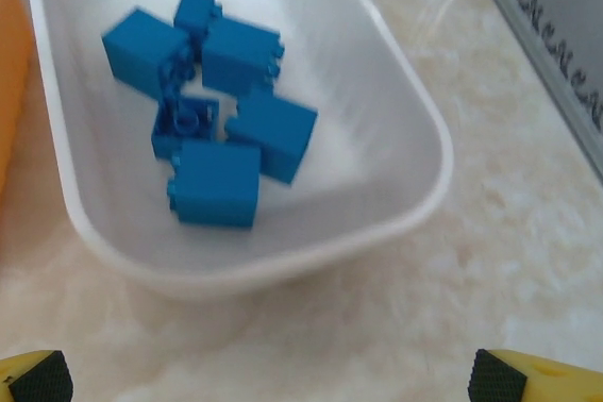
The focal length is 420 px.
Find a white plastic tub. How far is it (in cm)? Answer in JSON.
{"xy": [374, 172], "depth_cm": 23.2}
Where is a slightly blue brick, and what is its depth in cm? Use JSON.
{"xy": [150, 55], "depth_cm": 22.9}
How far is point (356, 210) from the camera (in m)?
0.234
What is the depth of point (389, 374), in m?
0.201
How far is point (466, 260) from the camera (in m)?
0.234
